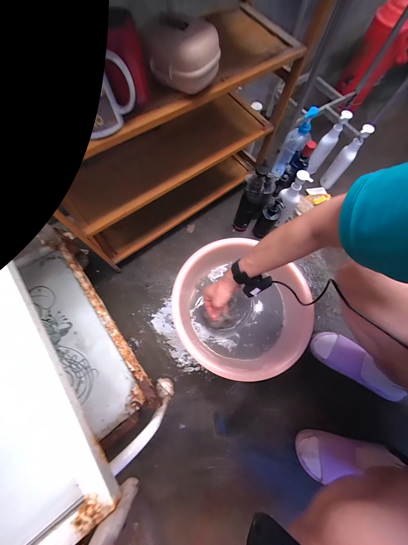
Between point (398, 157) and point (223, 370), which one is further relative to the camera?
point (398, 157)

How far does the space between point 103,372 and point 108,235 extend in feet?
1.344

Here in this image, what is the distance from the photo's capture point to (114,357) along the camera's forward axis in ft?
1.548

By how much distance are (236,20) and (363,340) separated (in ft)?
2.532

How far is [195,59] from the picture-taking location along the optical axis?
307 mm

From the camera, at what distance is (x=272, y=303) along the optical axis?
63.8cm

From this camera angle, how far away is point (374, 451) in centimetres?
47.2

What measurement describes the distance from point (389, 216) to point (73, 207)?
22.56 inches

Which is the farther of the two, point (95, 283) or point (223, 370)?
point (95, 283)

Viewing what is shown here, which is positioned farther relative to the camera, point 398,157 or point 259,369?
point 398,157

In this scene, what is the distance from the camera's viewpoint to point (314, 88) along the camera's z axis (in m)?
0.869

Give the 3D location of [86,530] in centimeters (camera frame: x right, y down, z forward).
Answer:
(-9.9, 21.6, 16.4)

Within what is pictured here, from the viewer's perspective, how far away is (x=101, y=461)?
0.188 metres

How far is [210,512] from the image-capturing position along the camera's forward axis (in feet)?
1.620

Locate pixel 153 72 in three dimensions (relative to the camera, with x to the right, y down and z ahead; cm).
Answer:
(-8.6, -34.2, 33.5)

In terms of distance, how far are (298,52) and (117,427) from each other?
882mm

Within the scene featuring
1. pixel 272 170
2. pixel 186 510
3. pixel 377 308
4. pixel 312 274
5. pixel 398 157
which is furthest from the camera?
pixel 398 157

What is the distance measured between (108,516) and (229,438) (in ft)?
1.608

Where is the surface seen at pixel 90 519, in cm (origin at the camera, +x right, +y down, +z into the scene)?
(-9.7, 21.0, 16.7)

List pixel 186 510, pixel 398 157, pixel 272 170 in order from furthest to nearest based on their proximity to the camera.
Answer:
pixel 398 157, pixel 272 170, pixel 186 510

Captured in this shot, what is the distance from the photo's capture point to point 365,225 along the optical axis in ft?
0.686

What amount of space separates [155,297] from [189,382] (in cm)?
28.7

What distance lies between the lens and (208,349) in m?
0.568
